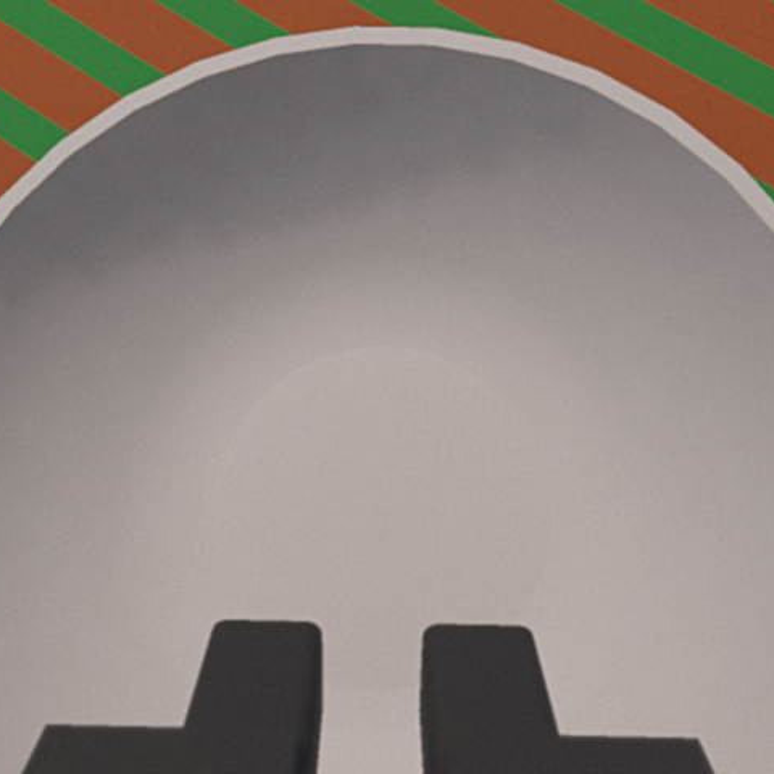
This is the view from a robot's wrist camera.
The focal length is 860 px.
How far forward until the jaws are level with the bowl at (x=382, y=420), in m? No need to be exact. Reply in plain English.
The forward offset of the bowl at (x=382, y=420) from the gripper's fingertips along the tool axis is 0.07 m.
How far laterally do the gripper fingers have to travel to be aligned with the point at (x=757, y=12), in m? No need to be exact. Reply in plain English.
Seen from the wrist camera, the point at (x=757, y=12) is offset from the fingertips by 0.08 m right.
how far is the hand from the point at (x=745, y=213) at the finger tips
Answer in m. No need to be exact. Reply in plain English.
The Euclidean distance from the gripper fingertips to the point at (x=745, y=213) is 0.09 m.
